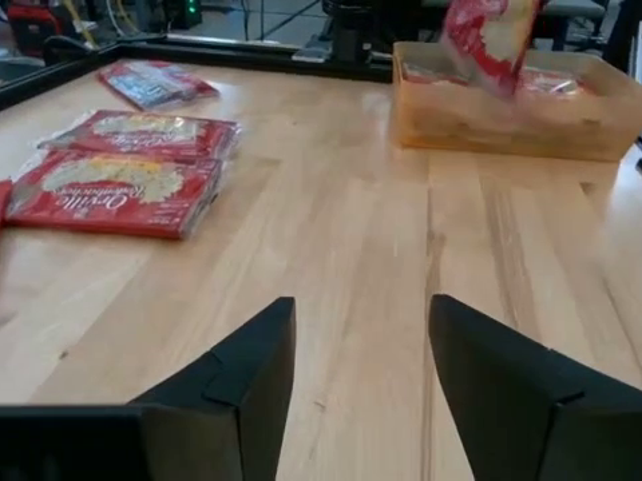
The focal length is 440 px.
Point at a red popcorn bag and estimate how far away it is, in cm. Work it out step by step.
Location: (82, 191)
Edges: (14, 187), (213, 200)
Size in pixels = sqrt((213 - 14)^2 + (200 - 187)^2) = 199 px
Physical size ≈ 16.3 cm
Distance = focal length * physical size / size in pixels = 440 * 16.3 / 199 = 36.0 cm
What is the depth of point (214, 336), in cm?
24.8
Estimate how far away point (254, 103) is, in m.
0.555
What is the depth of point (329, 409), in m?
0.214
